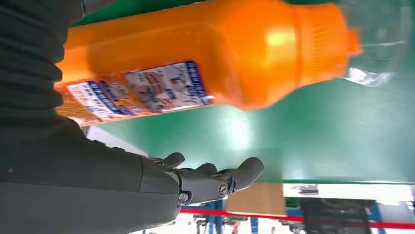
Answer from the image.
Question: How distant is point (239, 199) from point (271, 212) in m?
Answer: 0.121m.

Question: Is the gap between the camera and point (239, 199) smaller than 2m?
Answer: Yes.

Question: please estimate depth for point (239, 200)
(in m)
Answer: 0.807m.

Question: Distance from point (239, 200) to point (247, 203) in m?
Answer: 0.031m.

Question: From where this photo was taken, how far away is point (279, 206) in m?
Answer: 0.758m.

Question: Tell me the distance between point (246, 201) and point (279, 206). (in m)
Answer: 0.118m.

Question: I'd like the distance from the camera to point (247, 203). (in m)
Answer: 0.797m.

Question: Please report the distance between the lens and point (271, 212). (in m)
Answer: 0.761m.

